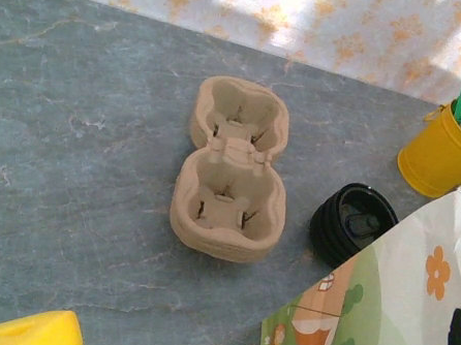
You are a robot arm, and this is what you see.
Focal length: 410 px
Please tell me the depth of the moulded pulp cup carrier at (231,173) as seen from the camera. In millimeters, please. 413 millimeters.
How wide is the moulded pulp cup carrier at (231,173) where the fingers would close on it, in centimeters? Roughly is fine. 10 centimeters.
